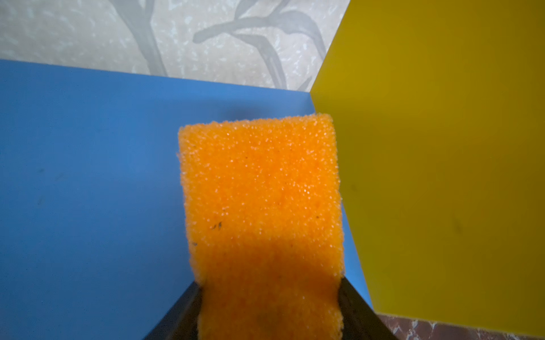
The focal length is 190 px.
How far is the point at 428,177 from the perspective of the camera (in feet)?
0.309

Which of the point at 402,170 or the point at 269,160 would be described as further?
the point at 402,170

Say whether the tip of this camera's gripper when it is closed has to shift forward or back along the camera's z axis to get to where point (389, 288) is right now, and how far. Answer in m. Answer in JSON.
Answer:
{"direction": "forward", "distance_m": 0.020}

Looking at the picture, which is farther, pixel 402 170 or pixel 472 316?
pixel 402 170

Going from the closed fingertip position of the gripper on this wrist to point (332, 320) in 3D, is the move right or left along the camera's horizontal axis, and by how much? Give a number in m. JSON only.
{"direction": "right", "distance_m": 0.024}

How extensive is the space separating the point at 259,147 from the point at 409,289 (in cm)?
10.9

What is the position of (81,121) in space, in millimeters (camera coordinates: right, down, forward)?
(-146, -34, 146)

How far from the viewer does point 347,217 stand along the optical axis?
150 millimetres

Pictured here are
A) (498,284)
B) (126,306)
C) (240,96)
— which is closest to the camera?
(498,284)

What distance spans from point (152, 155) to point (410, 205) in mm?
173

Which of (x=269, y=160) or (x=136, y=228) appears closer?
(x=269, y=160)

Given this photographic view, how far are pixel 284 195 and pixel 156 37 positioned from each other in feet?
0.968

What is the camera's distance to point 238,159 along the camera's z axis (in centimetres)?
7.1

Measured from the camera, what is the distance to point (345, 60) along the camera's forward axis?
0.156 metres

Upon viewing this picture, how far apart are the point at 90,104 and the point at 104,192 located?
7.8cm

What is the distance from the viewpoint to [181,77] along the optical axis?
29.9 cm

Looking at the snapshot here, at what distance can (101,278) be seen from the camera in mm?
106

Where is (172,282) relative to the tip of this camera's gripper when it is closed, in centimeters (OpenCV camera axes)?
(-5.7, 1.1, 1.8)

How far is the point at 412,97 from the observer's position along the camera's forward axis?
0.334 ft

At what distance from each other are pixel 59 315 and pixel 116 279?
0.083 feet

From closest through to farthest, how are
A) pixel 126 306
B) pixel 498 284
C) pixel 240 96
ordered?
1. pixel 498 284
2. pixel 126 306
3. pixel 240 96

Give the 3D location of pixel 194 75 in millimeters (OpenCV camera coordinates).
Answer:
(-121, -138, 301)

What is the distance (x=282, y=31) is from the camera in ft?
0.870

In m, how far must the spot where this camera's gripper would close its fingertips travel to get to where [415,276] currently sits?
0.076

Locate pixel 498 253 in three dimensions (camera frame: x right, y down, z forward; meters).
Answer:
(0.083, 0.029, 0.070)

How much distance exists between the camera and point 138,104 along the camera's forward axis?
164 mm
